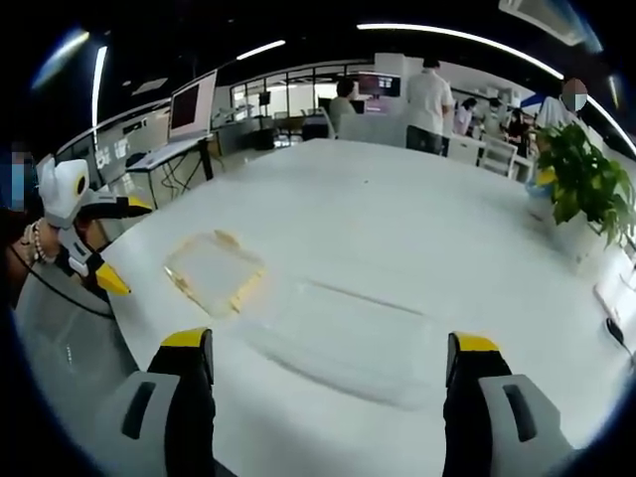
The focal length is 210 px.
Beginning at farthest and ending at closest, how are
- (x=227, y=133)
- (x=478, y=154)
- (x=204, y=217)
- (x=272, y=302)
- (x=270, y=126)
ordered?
1. (x=270, y=126)
2. (x=227, y=133)
3. (x=478, y=154)
4. (x=204, y=217)
5. (x=272, y=302)

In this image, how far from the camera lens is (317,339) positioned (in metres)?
0.20

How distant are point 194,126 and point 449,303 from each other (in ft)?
2.81

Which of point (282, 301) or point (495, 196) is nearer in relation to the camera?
point (282, 301)

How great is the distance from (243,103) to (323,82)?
2105 mm

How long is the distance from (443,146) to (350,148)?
197.9cm

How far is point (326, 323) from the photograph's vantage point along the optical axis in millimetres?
210

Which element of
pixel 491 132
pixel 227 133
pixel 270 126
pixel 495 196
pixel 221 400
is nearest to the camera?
pixel 221 400

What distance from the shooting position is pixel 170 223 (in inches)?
15.62

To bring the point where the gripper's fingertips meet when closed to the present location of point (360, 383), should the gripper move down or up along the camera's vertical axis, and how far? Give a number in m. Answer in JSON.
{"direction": "down", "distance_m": 0.070}

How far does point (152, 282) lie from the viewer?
24.8cm

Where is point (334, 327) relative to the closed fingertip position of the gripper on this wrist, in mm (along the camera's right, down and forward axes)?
(-2, 32, 79)

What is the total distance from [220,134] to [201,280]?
4858 millimetres

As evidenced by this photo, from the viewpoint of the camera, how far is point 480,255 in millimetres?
283

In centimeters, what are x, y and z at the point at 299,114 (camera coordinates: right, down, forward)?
(-60.7, -300.3, 426.8)

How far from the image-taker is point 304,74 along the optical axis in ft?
12.75

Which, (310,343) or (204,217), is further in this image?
(204,217)

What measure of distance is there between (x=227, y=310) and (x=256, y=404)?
11.8 cm

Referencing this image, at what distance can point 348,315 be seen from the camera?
0.22 m

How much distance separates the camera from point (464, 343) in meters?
0.08

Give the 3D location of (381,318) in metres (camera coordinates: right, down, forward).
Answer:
(0.060, 0.082, 0.212)

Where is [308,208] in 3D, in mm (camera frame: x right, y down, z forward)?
(-33, -68, 411)

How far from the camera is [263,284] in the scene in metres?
0.26

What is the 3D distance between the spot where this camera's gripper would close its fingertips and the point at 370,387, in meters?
0.08

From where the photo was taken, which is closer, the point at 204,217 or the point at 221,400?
the point at 221,400

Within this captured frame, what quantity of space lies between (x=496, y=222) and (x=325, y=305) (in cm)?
43.8

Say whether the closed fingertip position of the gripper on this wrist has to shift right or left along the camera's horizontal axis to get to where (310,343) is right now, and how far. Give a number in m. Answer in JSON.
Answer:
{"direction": "left", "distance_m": 0.026}
